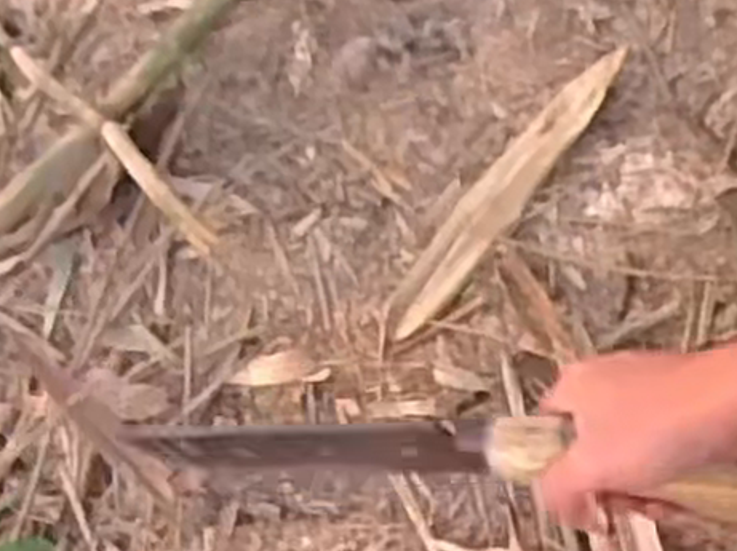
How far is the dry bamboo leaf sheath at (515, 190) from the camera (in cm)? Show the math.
Edges: (624, 46), (389, 339)
Real size ≈ 27.3 cm
Apparent size = √((624 - 389)² + (339 - 46)²) = 376 px
Focal length ≈ 1220 px
Depth = focal length × real size / apparent size = 1220 × 27.3 / 376 = 88.6 cm
